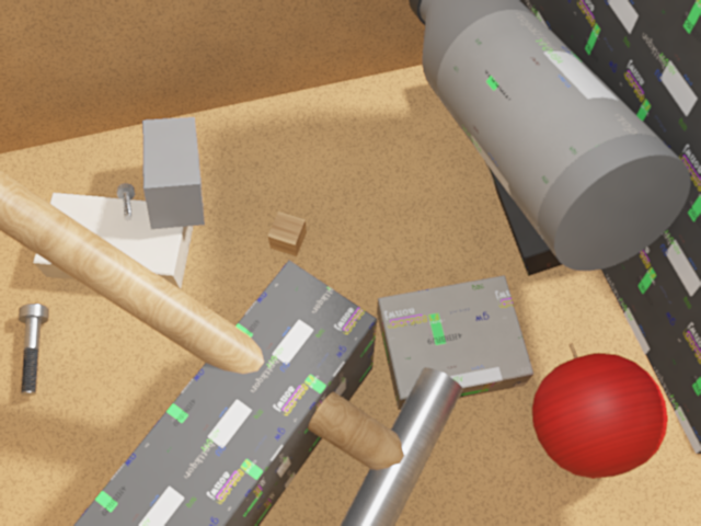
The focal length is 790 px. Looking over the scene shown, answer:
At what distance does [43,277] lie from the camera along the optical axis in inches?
21.31

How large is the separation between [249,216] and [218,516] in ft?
0.776

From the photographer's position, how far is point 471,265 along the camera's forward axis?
1.788 ft

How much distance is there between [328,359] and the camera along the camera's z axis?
415 millimetres

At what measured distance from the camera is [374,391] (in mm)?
509

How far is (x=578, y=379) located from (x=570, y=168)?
15.6 centimetres

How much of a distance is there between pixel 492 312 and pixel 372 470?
12.9 centimetres

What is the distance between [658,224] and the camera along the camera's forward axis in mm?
360

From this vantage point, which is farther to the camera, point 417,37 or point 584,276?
point 417,37

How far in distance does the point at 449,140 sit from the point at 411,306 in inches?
5.89

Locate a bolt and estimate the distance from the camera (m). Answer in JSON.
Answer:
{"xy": [126, 198], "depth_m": 0.529}

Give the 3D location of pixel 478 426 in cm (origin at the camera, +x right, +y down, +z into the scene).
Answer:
(8.1, 10.4, 50.0)

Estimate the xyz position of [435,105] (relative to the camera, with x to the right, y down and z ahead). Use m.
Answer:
(0.065, -0.120, 0.598)

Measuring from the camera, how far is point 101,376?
513 millimetres

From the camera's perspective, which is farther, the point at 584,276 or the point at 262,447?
the point at 584,276

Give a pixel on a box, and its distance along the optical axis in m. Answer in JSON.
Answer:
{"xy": [172, 173], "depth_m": 0.498}

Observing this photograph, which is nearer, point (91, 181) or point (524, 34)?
point (524, 34)

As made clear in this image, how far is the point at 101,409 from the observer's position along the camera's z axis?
505 millimetres

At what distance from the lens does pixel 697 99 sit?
339 mm
